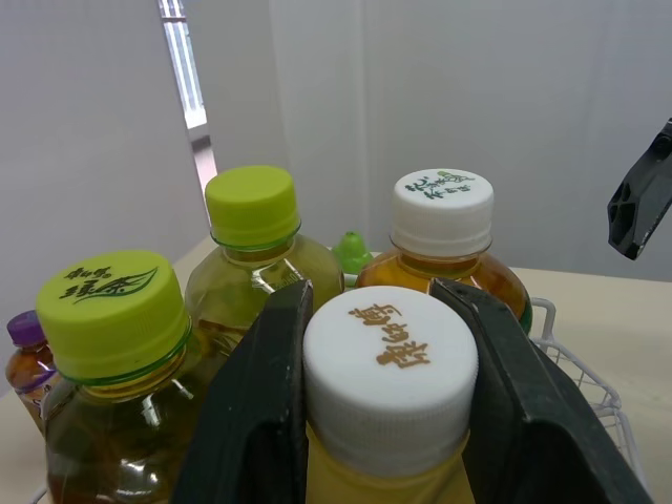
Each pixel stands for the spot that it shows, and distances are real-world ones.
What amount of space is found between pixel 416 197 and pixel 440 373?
0.065 m

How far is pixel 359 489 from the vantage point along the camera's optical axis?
73 millimetres

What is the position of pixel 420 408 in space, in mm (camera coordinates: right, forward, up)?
(12, 61, -23)

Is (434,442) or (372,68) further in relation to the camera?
(372,68)

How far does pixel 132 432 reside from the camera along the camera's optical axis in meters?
0.100

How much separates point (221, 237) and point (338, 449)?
85 mm

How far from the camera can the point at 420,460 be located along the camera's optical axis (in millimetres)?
67

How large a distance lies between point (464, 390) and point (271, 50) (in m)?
0.842

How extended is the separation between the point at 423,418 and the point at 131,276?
0.071 meters

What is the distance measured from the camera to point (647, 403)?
1.159 ft

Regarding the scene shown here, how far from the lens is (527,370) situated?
0.063m

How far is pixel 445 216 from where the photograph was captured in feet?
0.374

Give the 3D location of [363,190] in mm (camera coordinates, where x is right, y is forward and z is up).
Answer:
(58, 910, 136)

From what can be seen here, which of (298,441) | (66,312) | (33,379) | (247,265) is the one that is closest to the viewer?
(298,441)

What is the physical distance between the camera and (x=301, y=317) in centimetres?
7.7

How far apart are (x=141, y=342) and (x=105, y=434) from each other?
0.100 ft

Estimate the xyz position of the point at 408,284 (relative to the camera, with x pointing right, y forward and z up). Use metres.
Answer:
(0.022, 0.130, -0.010)

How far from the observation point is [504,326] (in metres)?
0.073

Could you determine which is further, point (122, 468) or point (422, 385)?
point (122, 468)

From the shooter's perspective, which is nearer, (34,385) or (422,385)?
(422,385)

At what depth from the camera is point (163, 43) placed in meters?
0.792

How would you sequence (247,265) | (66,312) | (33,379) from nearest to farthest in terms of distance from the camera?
1. (66,312)
2. (247,265)
3. (33,379)

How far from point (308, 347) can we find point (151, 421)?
56 mm
